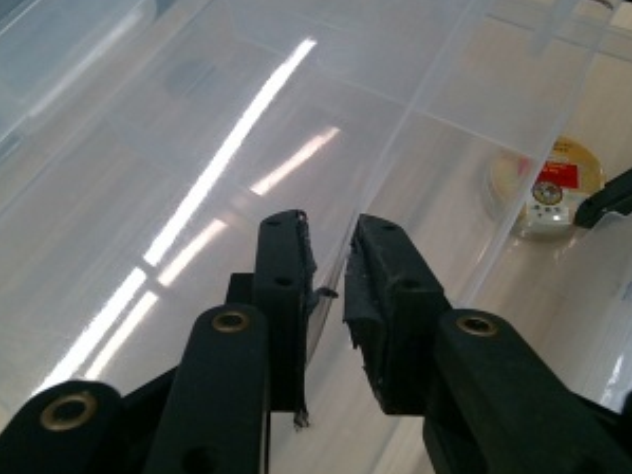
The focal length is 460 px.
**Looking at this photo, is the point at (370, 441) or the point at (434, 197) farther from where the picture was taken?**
The point at (434, 197) is more distant.

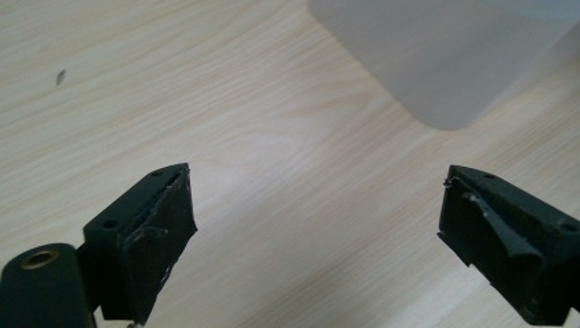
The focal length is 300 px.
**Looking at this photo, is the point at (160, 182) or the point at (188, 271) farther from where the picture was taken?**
The point at (188, 271) is more distant.

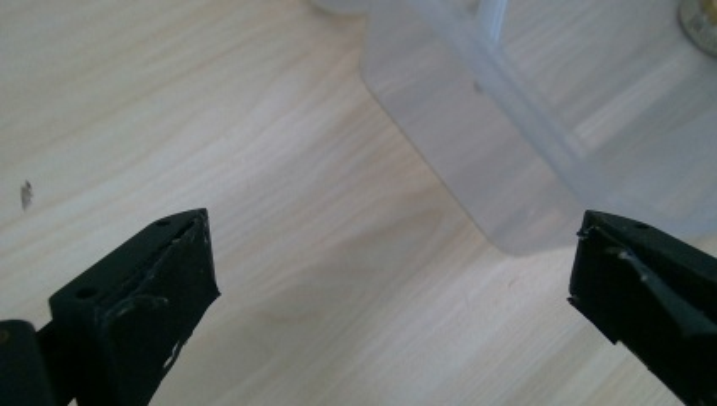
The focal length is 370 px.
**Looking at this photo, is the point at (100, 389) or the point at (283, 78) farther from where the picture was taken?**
The point at (283, 78) is more distant.

